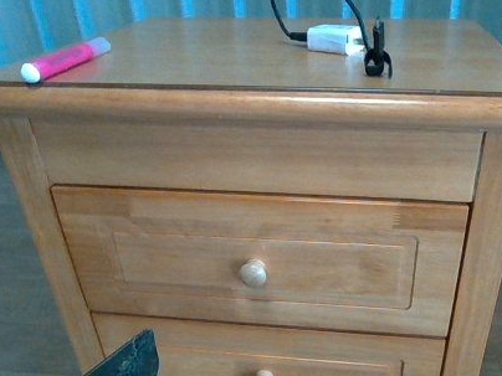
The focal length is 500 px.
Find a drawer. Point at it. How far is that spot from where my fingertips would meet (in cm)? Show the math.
Where the fingertips would meet: pixel (350, 343), depth ≈ 10.0 cm
Drawer: pixel (353, 266), depth ≈ 45.1 cm
Forward = object depth − fingertip depth = 45.1 − 10.0 = 35.1 cm
Right of the fingertips ≈ 3.0 cm
Down from the fingertips ≈ 0.8 cm
Total distance = √(forward² + right² + down²) = √(35.1² + 3.0² + 0.8²) = 35.2 cm
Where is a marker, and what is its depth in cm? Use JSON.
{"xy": [50, 65], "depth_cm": 41.5}
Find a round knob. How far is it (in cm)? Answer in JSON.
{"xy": [254, 269], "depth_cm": 44.9}
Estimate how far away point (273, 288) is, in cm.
47.7
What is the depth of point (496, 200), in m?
0.400
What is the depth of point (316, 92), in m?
0.372
